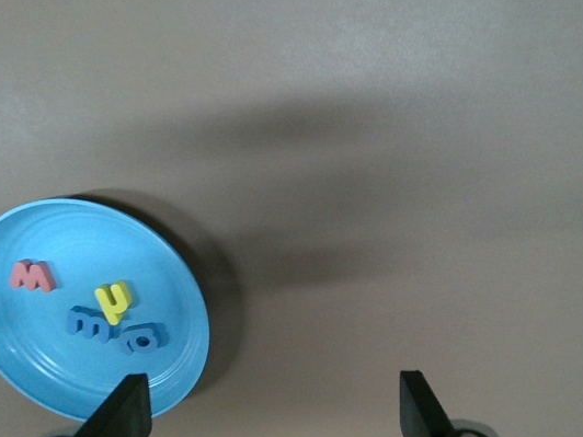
Relative to the camera, the point at (210, 388) sits at a depth of 368 millimetres.
The straight-line distance between the point at (37, 412) and the point at (29, 277) is 148 millimetres.
The picture puts the point at (164, 406) at a depth of 347 millimetres.
As the crow flies, the point at (210, 388) to the point at (321, 342) is 108 millimetres.
From where the picture was taken, the point at (75, 417) is about 360 millimetres away.
